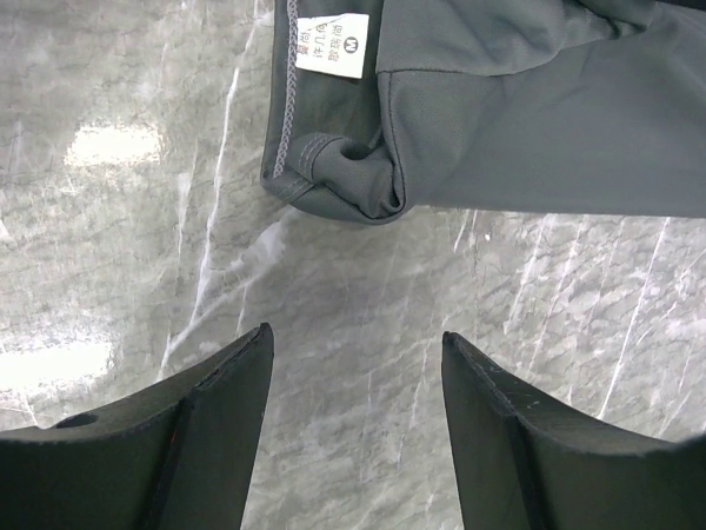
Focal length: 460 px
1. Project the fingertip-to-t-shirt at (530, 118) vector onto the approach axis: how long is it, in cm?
15.5 cm.
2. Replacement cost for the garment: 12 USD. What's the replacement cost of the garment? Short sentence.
The replacement cost is 12 USD.
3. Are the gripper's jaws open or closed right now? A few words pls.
Open, nothing between them
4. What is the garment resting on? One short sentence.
It's lying on a shiny grey marble-patterned surface.
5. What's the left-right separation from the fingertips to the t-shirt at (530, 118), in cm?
9.1 cm to the right.
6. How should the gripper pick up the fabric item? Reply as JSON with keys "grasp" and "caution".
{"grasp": "pinch a loose fold or edge of the fabric", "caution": "close gently and avoid scraping the hard surface below"}
